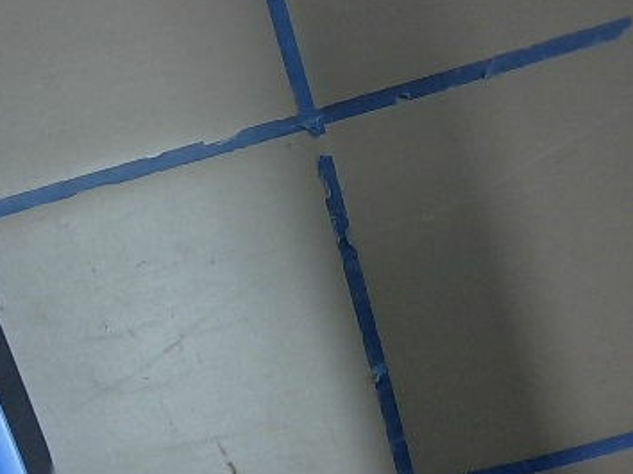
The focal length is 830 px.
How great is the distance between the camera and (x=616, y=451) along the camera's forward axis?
529 mm

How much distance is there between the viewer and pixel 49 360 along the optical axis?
1.604ft

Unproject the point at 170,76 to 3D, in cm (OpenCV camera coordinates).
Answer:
(-8.3, -9.1, 46.4)

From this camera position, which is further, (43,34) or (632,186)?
(632,186)

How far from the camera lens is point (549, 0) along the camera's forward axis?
0.47 m

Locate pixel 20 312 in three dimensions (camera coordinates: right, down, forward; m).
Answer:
(-0.177, 0.045, 0.482)

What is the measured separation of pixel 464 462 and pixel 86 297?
0.25m

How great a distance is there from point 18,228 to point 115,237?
5.7cm

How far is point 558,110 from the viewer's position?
48.7 centimetres

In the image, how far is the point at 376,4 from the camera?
46.7 cm

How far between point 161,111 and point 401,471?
0.26 m

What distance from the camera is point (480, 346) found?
509 mm

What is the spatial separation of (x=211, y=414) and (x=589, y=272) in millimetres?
239

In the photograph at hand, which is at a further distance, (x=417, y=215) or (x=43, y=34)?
(x=417, y=215)

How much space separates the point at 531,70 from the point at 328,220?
0.14 metres

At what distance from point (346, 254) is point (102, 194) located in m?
0.15

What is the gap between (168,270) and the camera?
0.48 meters

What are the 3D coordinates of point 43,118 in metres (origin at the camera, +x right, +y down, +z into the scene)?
(-0.156, -0.068, 0.462)

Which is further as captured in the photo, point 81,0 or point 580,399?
point 580,399

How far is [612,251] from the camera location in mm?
505

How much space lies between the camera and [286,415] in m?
0.51
